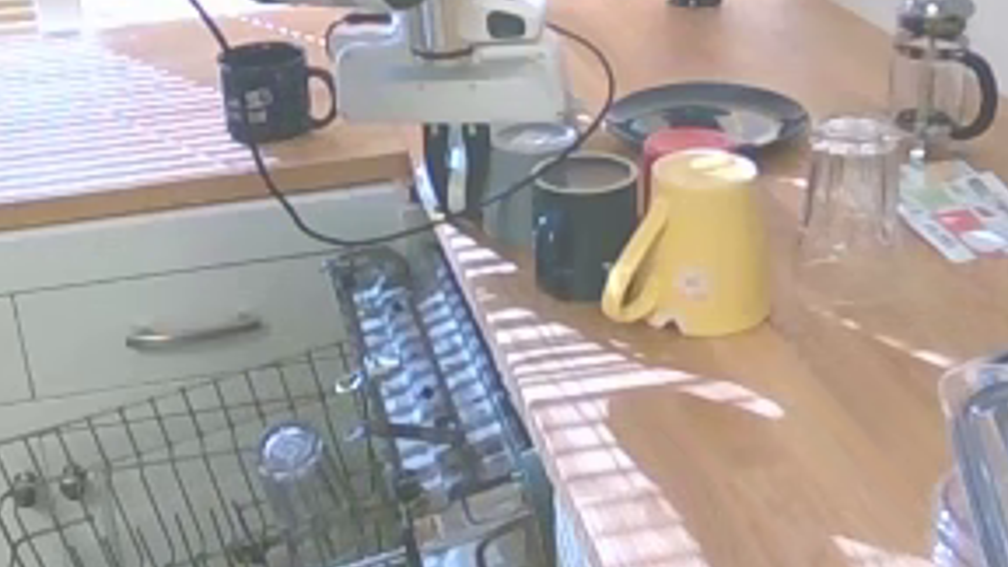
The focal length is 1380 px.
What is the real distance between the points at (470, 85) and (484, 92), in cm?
1.3
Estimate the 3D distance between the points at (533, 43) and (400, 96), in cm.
12.9
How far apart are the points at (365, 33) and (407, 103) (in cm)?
6.8
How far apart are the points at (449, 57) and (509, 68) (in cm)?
5.0
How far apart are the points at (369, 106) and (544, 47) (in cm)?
16.6
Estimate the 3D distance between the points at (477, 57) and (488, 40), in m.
0.029
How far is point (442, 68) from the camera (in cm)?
114.3
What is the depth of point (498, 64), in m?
1.130
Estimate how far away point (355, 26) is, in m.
1.156
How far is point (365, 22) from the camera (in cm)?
115.1
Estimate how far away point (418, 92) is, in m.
1.156
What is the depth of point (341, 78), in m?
1.166
